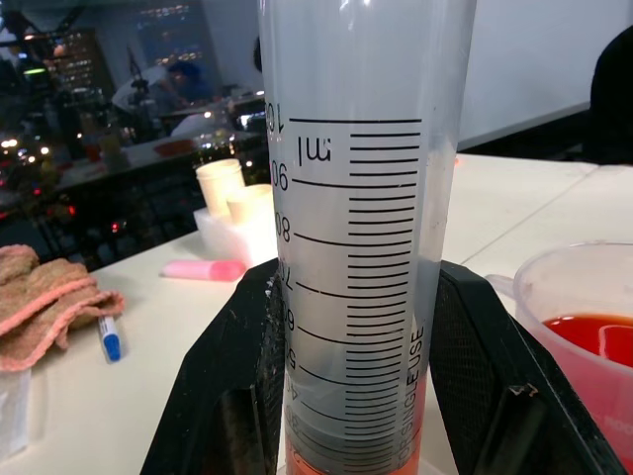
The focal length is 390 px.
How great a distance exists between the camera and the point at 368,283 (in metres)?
0.069

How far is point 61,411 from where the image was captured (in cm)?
30.0

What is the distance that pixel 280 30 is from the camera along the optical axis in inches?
2.49

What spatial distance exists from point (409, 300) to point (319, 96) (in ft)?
0.129

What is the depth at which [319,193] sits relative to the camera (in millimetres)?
66

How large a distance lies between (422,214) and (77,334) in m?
0.437

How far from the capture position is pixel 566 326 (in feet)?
0.603

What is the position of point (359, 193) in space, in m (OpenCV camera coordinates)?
(0.007, -0.007, 0.064)

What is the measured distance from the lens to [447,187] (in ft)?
0.232

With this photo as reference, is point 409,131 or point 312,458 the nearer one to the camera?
point 409,131

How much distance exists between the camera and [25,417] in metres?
0.299

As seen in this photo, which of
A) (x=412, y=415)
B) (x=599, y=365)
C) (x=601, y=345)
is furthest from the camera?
(x=601, y=345)

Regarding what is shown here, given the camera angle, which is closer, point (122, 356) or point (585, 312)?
point (585, 312)

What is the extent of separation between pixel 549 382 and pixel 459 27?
5.8cm

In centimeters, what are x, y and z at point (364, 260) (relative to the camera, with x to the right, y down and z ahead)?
(0.8, 0.4, 6.8)

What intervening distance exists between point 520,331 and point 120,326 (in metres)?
0.419

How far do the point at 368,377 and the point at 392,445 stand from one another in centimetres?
2.1

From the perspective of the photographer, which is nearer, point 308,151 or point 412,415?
point 308,151

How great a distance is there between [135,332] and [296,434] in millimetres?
346

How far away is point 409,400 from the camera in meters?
0.084

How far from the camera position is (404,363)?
78 millimetres

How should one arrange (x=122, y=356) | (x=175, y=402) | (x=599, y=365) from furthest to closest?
(x=122, y=356), (x=599, y=365), (x=175, y=402)

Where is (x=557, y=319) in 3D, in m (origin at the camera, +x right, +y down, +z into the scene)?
(0.117, 0.040, 0.188)
